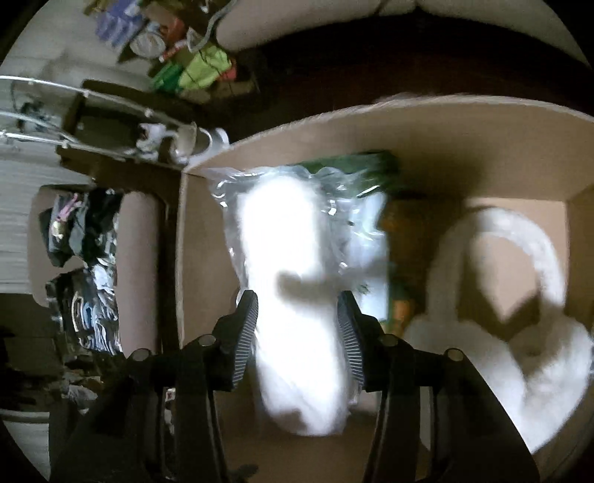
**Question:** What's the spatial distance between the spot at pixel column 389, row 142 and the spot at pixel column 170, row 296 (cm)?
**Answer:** That's roughly 87.3 centimetres.

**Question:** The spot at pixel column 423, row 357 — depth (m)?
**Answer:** It's 0.068 metres away.

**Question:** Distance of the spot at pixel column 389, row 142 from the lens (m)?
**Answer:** Maybe 0.110 metres.

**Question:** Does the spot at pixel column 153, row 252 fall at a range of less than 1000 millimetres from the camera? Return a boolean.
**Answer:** True

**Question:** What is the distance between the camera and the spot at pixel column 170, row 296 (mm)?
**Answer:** The depth is 762 millimetres.

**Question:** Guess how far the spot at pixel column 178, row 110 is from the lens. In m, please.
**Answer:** 0.915 metres from the camera.

